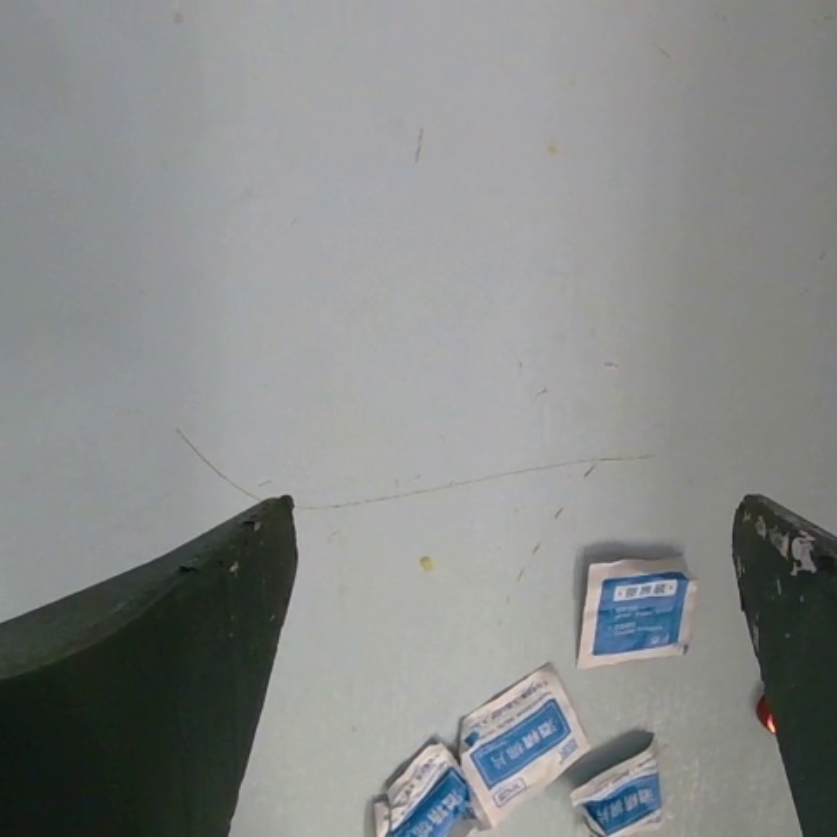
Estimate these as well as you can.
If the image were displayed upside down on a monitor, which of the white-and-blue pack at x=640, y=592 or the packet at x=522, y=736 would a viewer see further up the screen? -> the packet
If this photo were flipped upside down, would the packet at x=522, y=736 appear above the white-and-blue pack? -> yes
